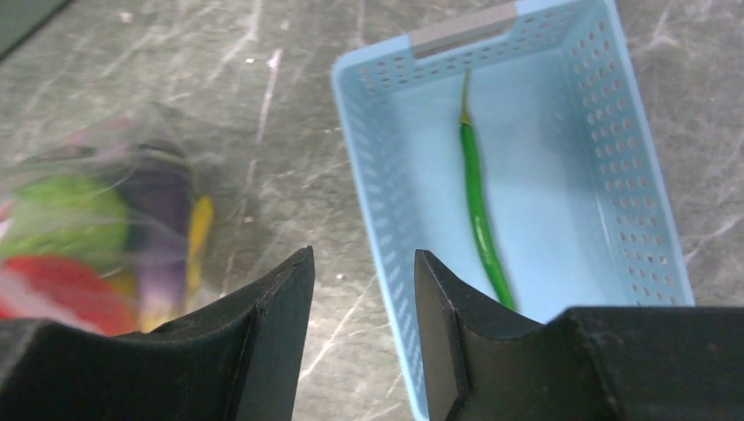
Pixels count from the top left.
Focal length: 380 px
fingertips to the light-blue perforated plastic basket at (645, 175) (cm): 23
fingertips to the long thin green chilli pepper at (479, 201) (cm): 22
